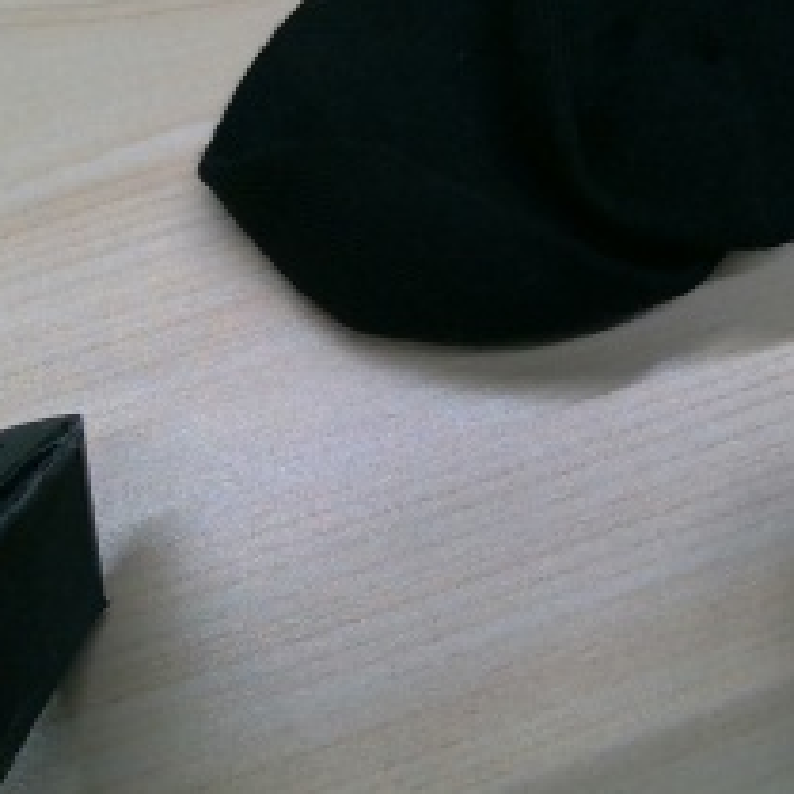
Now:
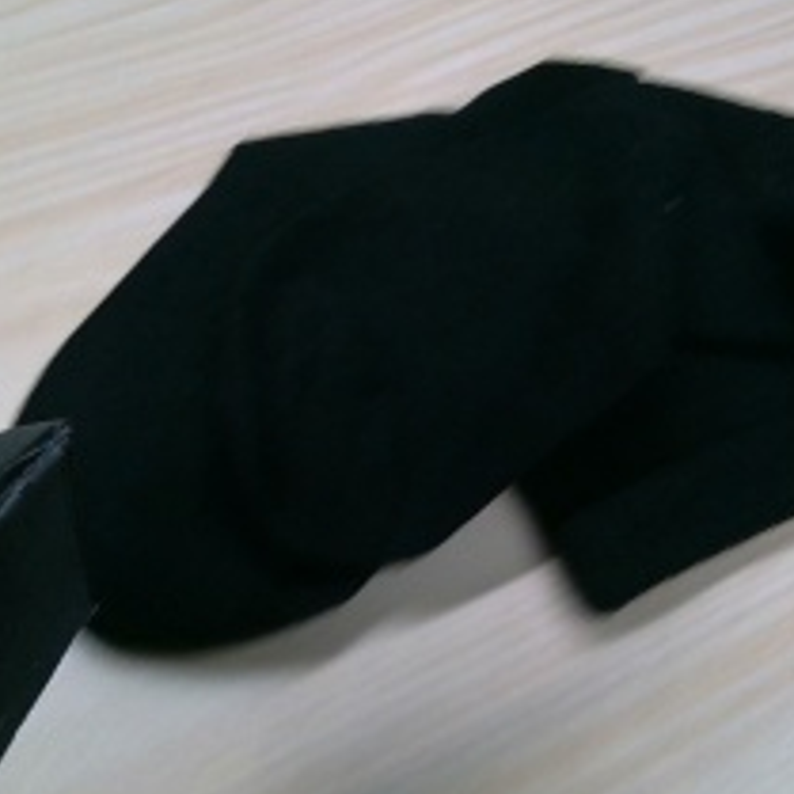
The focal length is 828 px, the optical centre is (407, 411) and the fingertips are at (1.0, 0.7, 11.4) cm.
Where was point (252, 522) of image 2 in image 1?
[560, 188]
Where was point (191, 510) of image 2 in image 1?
[478, 173]
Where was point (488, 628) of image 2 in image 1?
out of view
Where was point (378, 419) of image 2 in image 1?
[718, 91]
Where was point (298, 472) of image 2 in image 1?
[621, 136]
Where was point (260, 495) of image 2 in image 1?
[575, 153]
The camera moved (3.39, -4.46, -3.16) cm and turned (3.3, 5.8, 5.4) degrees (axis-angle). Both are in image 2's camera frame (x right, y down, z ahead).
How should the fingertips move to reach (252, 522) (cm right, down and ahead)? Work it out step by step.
Match in image 1: (560, 188)
Lens distortion: small
With the camera's turn undone = (560, 188) rotated by (-3.3, -5.8, -5.4) degrees = (454, 232)
Shift in y = 232 - 522 = -290 px
Pixels from centre = 232 - 411 = -179 px
Depth = (focal length × move down - pixels from centre × move ahead) / shift = (828 × (-4.46) - (-179) × (-3.16)) / (-290) = (-3692.88 - 565.64) / (-290) = -4258.52 / (-290) = 14.7 cm
Right of the camera = (x - centre x) × depth / focal length = (252 - 407) × 14.7 / 828 = -2.8 cm
Down from the camera = (y - centre y) × depth / focal length = (522 - 411) × 14.7 / 828 = 2.0 cm
Offset = (right, down, depth) - fingertips = (-2.8, 2.0, 14.7) - (1.0, 0.7, 11.4) = (-3.8, 1.3, 3.3) cm
Between the fingers? no
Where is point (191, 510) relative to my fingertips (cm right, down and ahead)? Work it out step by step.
Match in image 1: (478, 173)
Lens distortion: small
With the camera's turn undone = (478, 173) rotated by (-3.3, -5.8, -5.4) degrees = (374, 223)
Shift in y = 223 - 510 = -287 px
Pixels from centre = 223 - 411 = -188 px
Depth = (focal length × move down - pixels from centre × move ahead) / shift = (828 × (-4.46) - (-188) × (-3.16)) / (-287) = (-3692.88 - 594.08) / (-287) = -4286.96 / (-287) = 14.9 cm
Right of the camera = (x - centre x) × depth / focal length = (191 - 407) × 14.9 / 828 = -3.9 cm
Down from the camera = (y - centre y) × depth / focal length = (510 - 411) × 14.9 / 828 = 1.8 cm
Offset = (right, down, depth) - fingertips = (-3.9, 1.8, 14.9) - (1.0, 0.7, 11.4) = (-4.9, 1.1, 3.5) cm
Between the fingers? no
